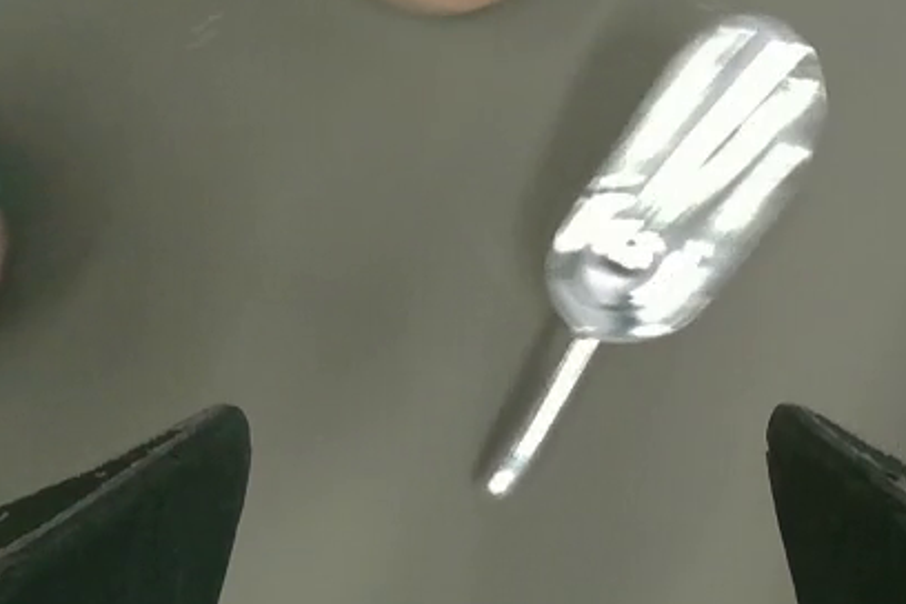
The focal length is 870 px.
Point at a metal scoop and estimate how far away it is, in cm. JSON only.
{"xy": [713, 154], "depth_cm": 29.2}
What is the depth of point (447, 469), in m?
0.305
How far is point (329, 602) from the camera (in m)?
0.291
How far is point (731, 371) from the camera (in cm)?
34.7
